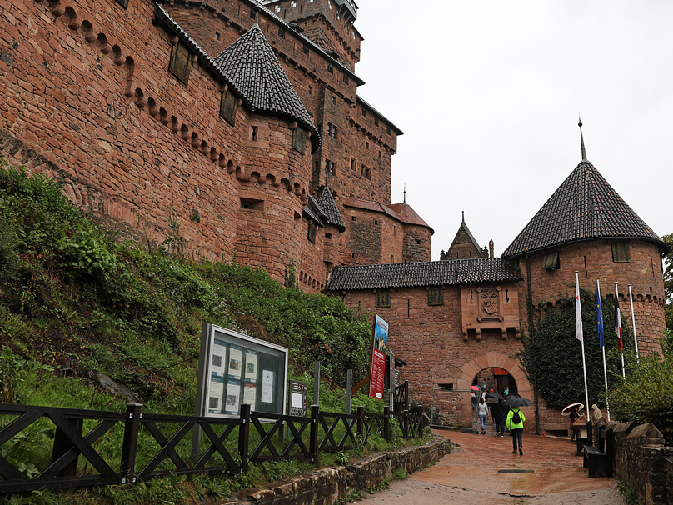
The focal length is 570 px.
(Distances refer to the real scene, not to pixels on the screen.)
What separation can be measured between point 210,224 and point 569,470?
11.0m

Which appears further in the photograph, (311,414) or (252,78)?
(252,78)

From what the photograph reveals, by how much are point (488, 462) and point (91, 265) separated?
9019 millimetres

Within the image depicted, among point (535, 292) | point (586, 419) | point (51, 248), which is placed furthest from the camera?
point (535, 292)

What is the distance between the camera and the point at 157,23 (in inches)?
562

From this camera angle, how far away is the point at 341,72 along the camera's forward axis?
132 ft

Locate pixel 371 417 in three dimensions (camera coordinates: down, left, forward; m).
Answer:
(2.74, -0.60, 9.54)

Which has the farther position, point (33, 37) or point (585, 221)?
point (585, 221)

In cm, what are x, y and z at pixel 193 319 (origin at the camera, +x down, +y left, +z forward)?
(126, 269, 1107)

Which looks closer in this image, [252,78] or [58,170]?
[58,170]

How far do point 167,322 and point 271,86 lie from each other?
12.0 meters

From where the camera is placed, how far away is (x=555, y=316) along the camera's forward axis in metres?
20.7

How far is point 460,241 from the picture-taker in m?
49.5

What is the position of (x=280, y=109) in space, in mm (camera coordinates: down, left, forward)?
(-4666, 1814, 18624)

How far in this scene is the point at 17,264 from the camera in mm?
7522

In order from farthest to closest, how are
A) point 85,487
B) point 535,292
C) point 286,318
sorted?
1. point 535,292
2. point 286,318
3. point 85,487

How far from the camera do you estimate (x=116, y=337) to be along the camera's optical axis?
8.37m

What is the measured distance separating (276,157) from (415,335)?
9771 millimetres

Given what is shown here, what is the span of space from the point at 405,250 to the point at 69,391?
34329 millimetres

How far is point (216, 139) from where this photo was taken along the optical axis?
16.8 meters

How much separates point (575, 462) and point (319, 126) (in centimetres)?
2933

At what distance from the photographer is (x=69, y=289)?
28.0ft

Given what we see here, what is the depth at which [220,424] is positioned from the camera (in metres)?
5.58
